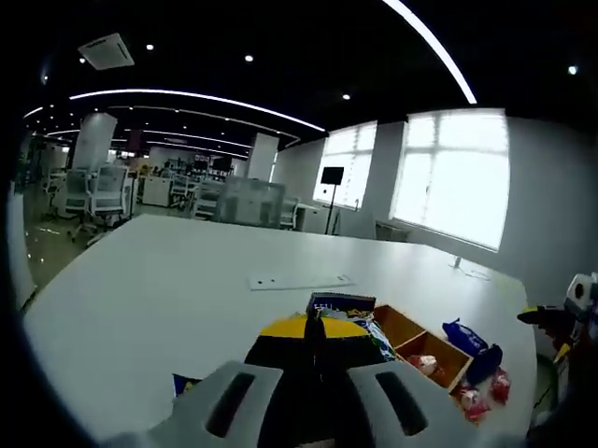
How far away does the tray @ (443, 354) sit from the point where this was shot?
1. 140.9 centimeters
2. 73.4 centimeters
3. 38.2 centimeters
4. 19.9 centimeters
4
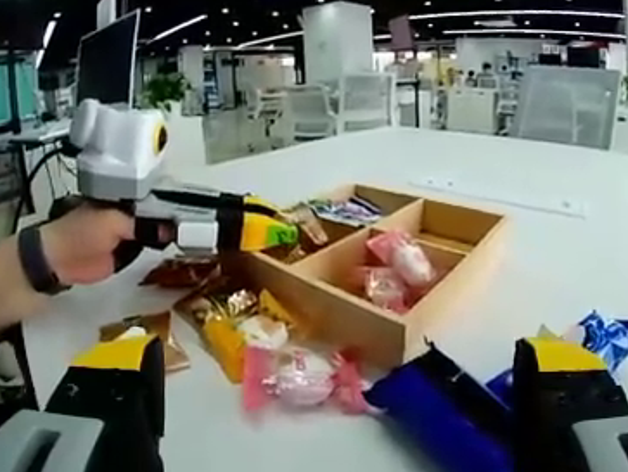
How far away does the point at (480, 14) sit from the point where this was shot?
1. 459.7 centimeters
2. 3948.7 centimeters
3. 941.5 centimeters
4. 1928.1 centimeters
1
